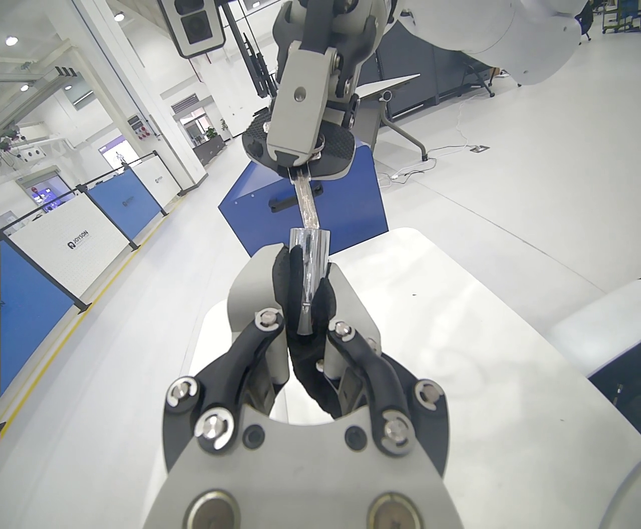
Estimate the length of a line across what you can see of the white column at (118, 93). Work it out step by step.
Actual size ≈ 104.1 cm
Edges: (101, 104), (148, 76)
Apparent size = √((148 − 101)² + (104 − 76)²) = 55 px
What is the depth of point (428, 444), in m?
0.06
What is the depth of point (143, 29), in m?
4.60
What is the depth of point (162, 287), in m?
2.37
